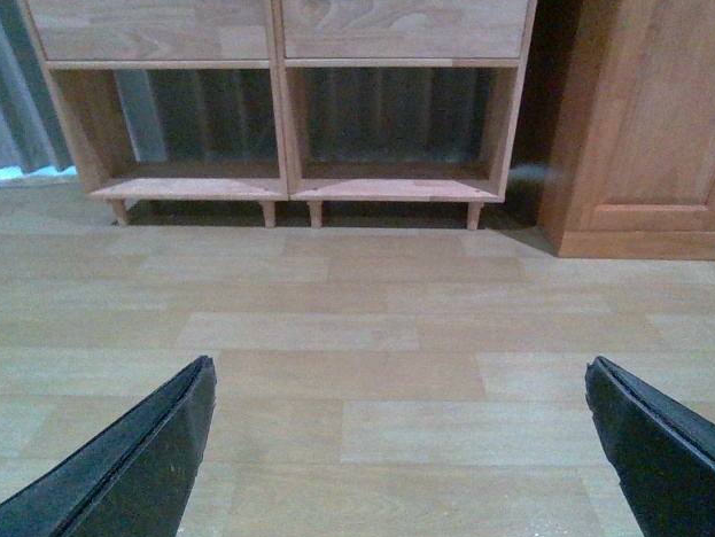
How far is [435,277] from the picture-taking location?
44.65 inches

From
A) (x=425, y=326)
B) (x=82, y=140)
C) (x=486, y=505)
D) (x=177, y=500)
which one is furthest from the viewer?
(x=82, y=140)

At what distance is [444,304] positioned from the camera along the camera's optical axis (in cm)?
103.0

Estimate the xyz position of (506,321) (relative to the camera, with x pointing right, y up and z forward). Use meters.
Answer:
(0.319, -0.114, 0.974)

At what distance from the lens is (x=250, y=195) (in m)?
1.321

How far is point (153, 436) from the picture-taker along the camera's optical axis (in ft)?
0.249

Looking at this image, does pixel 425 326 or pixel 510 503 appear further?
pixel 425 326

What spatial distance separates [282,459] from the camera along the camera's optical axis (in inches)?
26.97

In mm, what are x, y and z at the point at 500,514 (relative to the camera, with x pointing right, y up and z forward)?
(195, -334, 611)

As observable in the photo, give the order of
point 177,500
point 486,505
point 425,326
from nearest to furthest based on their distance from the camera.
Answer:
point 177,500 < point 486,505 < point 425,326

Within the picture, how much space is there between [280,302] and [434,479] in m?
0.528

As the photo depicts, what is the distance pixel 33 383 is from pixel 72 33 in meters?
0.814

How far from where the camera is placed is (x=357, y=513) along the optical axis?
614mm

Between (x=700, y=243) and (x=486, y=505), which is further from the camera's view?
(x=700, y=243)

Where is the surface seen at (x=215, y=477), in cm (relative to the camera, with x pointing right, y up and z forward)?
(-20.6, -30.4, 65.8)

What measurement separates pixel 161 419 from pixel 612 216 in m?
1.263

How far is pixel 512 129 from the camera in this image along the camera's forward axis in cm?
116.3

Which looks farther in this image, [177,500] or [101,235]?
[101,235]

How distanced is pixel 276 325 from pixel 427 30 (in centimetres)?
75.3

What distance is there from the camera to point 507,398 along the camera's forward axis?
790mm

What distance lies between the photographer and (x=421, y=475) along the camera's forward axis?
2.176 feet

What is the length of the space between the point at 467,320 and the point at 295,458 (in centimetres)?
47.4

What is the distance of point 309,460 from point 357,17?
0.938 meters
